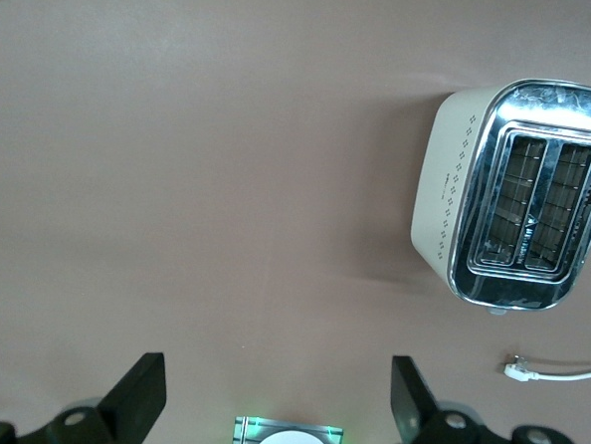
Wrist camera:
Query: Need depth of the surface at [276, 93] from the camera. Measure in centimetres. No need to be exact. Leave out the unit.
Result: 54
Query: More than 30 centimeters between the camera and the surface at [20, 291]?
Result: yes
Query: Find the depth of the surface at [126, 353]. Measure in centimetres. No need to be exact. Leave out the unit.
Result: 65
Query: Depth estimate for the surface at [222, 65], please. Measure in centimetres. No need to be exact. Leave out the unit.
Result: 54
